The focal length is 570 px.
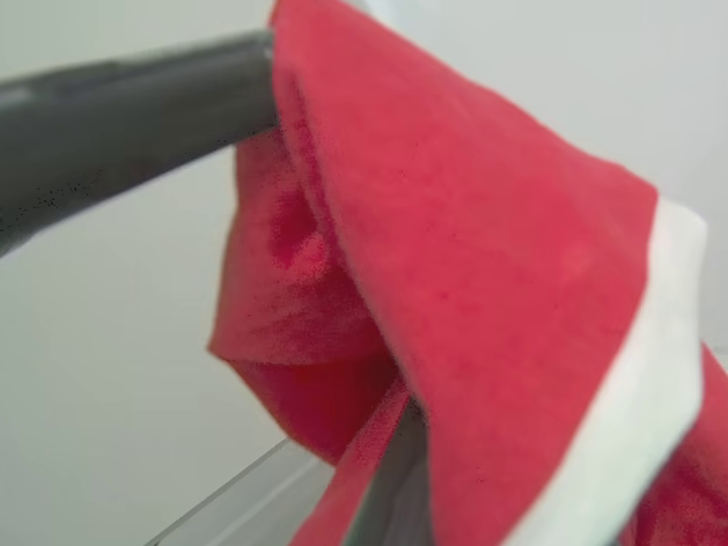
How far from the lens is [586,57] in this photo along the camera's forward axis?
696 millimetres

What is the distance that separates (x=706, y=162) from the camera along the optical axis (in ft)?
2.018

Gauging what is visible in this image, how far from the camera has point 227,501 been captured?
2.712 feet

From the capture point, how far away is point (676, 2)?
567 mm

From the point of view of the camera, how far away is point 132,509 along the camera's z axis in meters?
0.792

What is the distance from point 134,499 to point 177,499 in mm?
51

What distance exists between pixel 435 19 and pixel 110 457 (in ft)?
2.521

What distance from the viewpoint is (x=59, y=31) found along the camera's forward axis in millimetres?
676

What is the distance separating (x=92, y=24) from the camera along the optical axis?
2.266 feet

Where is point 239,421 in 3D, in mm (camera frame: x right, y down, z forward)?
(-171, 208, 837)

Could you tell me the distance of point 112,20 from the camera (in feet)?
2.299

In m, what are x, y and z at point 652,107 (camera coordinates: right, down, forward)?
(0.349, -0.208, 0.646)

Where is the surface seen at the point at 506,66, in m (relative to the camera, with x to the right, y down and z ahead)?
(0.205, -0.305, 0.817)

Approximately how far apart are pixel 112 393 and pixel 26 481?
132 millimetres

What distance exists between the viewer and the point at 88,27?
2.258 ft
